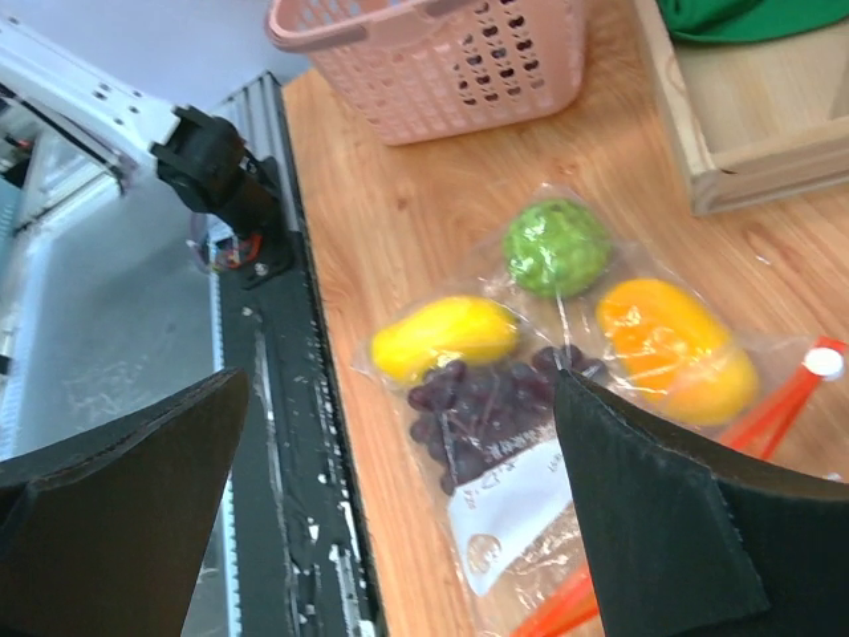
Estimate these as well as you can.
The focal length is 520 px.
Input: To narrow the gripper's gap from the bag at (552,295), is a move to the left or to the right needed?
Output: right
Input: From the green ball, is the gripper toward the right or left edge of the image?
Output: left
Input: If the gripper moves 40 cm forward, will its fingertips overshoot the bag at (552,295)?
Output: yes
